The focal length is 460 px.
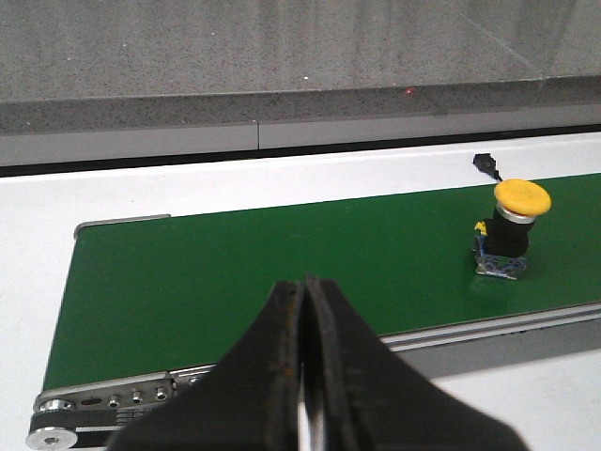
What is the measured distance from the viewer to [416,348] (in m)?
0.336

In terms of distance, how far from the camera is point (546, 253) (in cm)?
39.0

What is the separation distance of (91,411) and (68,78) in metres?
0.404

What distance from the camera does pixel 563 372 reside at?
0.382 metres

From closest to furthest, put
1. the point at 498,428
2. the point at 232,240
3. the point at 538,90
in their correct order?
the point at 498,428 < the point at 232,240 < the point at 538,90

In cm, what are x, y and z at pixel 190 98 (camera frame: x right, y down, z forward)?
(-12.8, -12.2, 53.0)

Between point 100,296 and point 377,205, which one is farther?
point 377,205

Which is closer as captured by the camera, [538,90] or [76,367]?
[76,367]

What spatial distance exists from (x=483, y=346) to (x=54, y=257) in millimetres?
409

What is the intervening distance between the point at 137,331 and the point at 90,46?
42.5cm

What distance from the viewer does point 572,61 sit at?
2.112 feet

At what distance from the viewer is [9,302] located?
16.31 inches

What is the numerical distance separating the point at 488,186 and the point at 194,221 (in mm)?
287

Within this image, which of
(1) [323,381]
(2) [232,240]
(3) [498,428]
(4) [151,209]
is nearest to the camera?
(3) [498,428]

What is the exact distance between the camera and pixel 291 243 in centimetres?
39.1

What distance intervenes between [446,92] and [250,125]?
0.251 meters

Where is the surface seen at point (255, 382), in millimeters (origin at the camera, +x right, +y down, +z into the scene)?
(-7, 27, 70)

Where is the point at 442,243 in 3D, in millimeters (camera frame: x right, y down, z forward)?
(122, 34, 397)

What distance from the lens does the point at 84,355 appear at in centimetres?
30.5

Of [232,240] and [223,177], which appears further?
[223,177]

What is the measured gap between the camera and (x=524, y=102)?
24.39 inches

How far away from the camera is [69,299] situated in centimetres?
34.0

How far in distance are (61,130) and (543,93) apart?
60.4 cm
